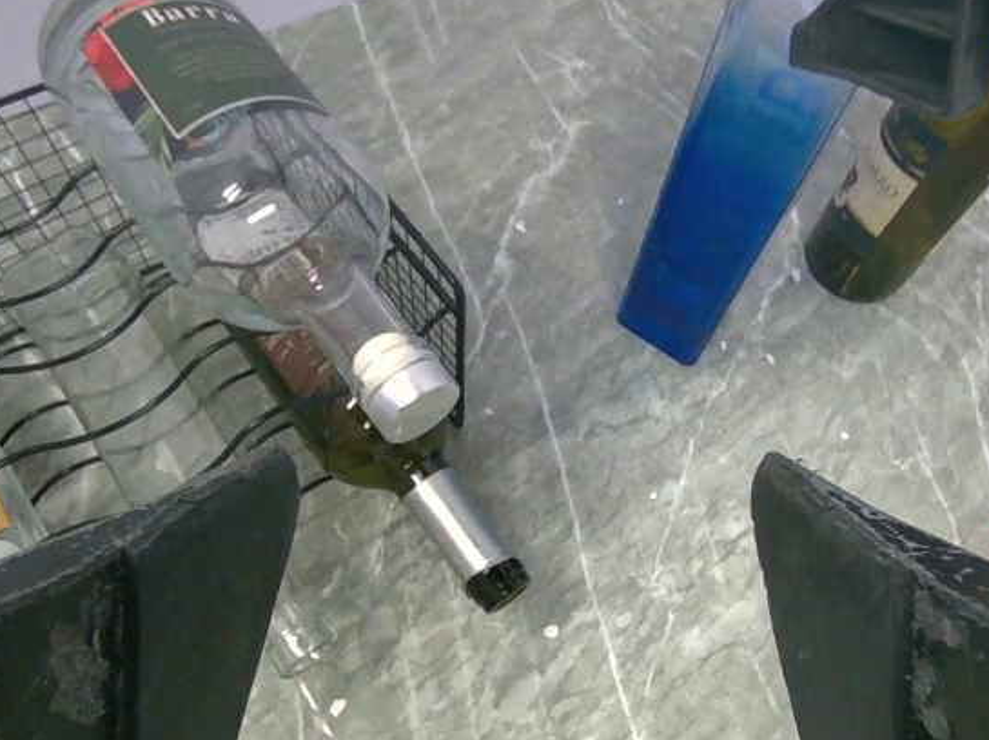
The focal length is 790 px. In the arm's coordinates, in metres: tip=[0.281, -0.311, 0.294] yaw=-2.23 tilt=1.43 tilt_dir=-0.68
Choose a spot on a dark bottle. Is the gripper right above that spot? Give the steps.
Dark bottle: pixel (403, 468)
Where the gripper would land: (454, 694)
Offset right in the picture ~ -0.034 m
Offset up in the picture ~ 0.094 m
Picture right, in the arm's axes = (cos(yaw), sin(yaw)) = (cos(-2.23), sin(-2.23)) = (-0.612, -0.790)
Picture up, in the arm's axes = (-sin(yaw), cos(yaw)) = (0.790, -0.612)
Move = offset right * picture right + offset up * picture up = -0.034 * (-0.612, -0.790) + 0.094 * (0.790, -0.612) = (0.095, -0.031) m
Goal = tip + move = (0.281, -0.311) + (0.095, -0.031) = (0.376, -0.342) m
Length of the move = sqrt(0.095**2 + (-0.031)**2) = 0.100 m
Lined up (within 0.02 m)? 0.100 >= 0.02, so no
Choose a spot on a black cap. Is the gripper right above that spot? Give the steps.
Black cap: pixel (499, 584)
Where the gripper would land: (454, 694)
Offset right in the picture ~ 0.016 m
Offset up in the picture ~ 0.040 m
Picture right, in the arm's axes = (cos(yaw), sin(yaw)) = (cos(-2.23), sin(-2.23)) = (-0.612, -0.790)
Picture up, in the arm's axes = (-sin(yaw), cos(yaw)) = (0.790, -0.612)
Move = offset right * picture right + offset up * picture up = 0.016 * (-0.612, -0.790) + 0.040 * (0.790, -0.612) = (0.022, -0.037) m
Goal = tip + move = (0.281, -0.311) + (0.022, -0.037) = (0.303, -0.348) m
Length of the move = sqrt(0.022**2 + (-0.037)**2) = 0.043 m
Lined up (within 0.02 m)? 0.043 >= 0.02, so no
